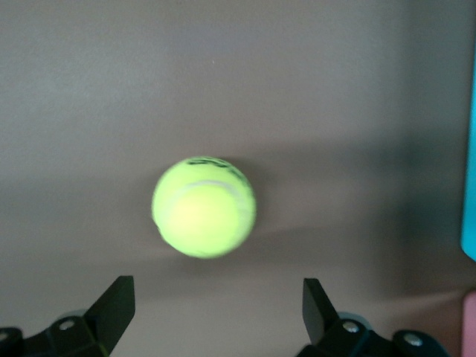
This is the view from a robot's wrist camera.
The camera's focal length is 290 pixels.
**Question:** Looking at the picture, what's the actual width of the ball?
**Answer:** 6.6 cm.

